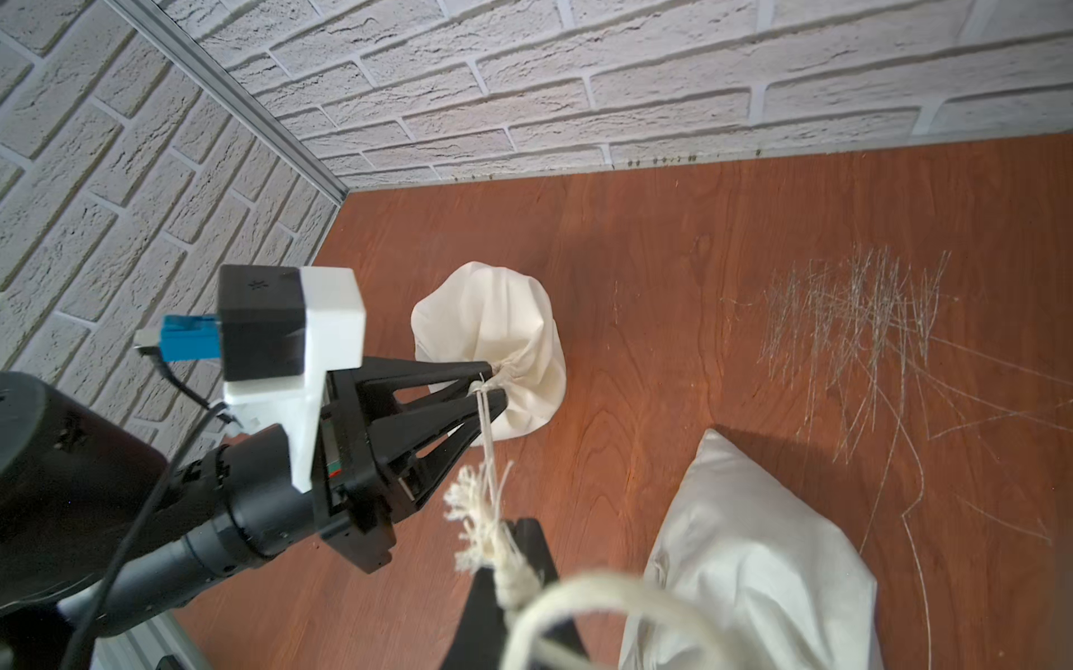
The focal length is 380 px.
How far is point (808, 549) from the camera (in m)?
0.225
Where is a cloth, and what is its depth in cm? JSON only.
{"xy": [750, 556], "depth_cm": 22.8}
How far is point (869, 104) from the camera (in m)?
0.366
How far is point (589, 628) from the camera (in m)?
0.317
